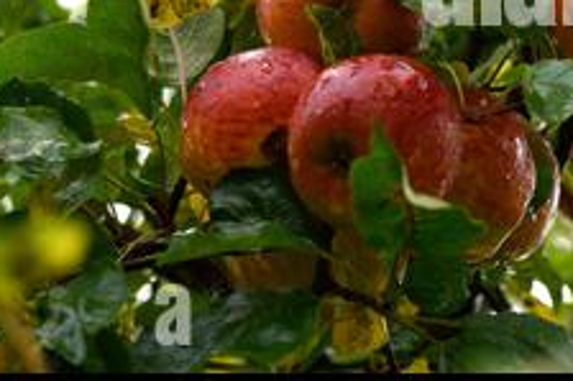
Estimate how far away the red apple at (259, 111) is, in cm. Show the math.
Opposite edges: (274, 46), (203, 191)
Actual span ~ 5.9 cm
Span in the image = sqrt((274 - 203)**2 + (191 - 46)**2) = 161 px
Focal length ~ 3080 px
Distance = focal length * actual span / span in the image = 3080 * 5.9 / 161 = 112.9 cm
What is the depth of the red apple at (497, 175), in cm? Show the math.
Opposite edges: (502, 103), (474, 260)
Actual span ~ 5.8 cm
Span in the image = sqrt((502 - 474)**2 + (260 - 103)**2) = 159 px
Distance = focal length * actual span / span in the image = 3080 * 5.8 / 159 = 112.4 cm
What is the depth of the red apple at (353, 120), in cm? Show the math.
Opposite edges: (286, 138), (461, 138)
Actual span ~ 6.2 cm
Span in the image = 461 - 286 = 175 px
Distance = focal length * actual span / span in the image = 3080 * 6.2 / 175 = 109.1 cm
